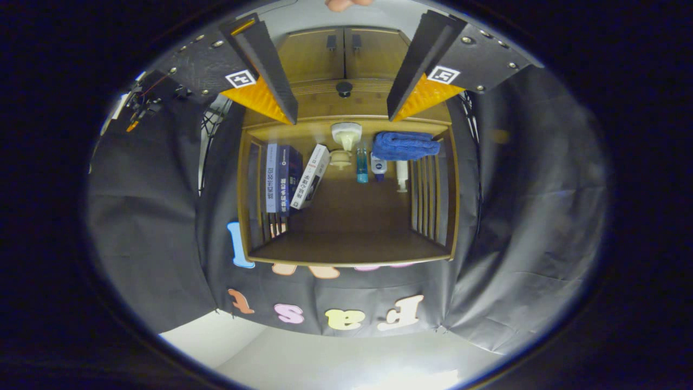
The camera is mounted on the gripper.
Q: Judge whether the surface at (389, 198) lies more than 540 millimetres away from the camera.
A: Yes.
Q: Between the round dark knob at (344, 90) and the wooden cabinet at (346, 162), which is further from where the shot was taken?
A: The wooden cabinet.
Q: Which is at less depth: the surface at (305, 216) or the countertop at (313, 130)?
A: The countertop at (313, 130).
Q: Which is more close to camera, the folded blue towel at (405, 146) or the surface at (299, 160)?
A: The folded blue towel at (405, 146).
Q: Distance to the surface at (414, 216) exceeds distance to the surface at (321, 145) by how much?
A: 117 millimetres.
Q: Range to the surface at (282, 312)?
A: 791 millimetres.
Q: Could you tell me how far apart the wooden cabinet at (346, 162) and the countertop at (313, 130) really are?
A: 223 millimetres.
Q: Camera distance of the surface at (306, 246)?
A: 547 millimetres.
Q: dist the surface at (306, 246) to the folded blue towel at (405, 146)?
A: 464 millimetres.
